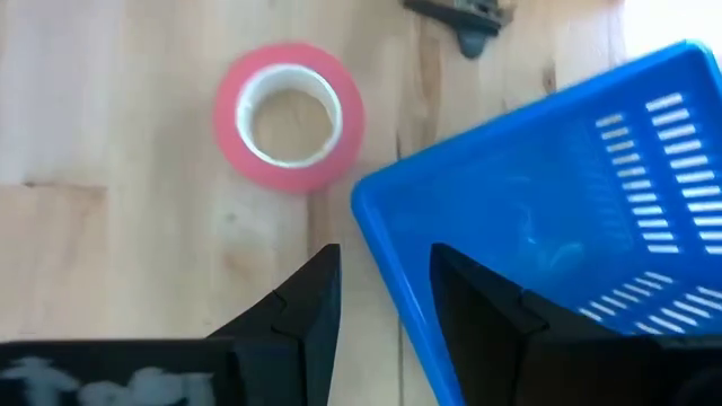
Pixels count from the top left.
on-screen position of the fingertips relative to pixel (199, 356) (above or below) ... above
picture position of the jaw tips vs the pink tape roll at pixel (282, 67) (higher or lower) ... lower
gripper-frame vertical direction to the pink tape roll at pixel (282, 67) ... up
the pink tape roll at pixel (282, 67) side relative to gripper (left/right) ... left
